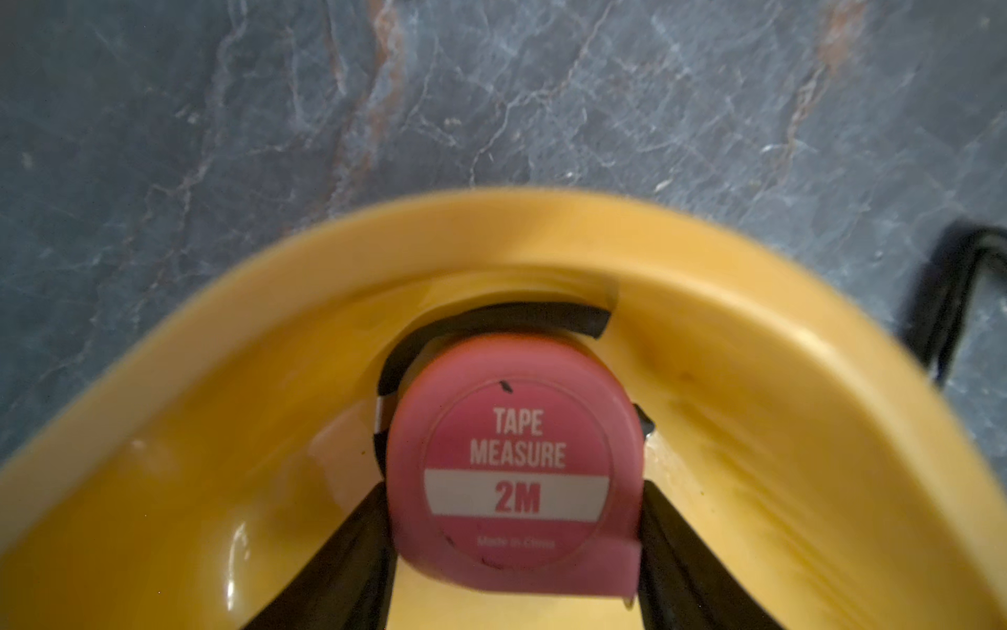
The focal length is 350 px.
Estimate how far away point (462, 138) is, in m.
0.089
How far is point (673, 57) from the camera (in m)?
0.087
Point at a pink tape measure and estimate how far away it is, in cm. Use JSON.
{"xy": [515, 438], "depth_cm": 7.1}
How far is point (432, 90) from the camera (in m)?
0.088
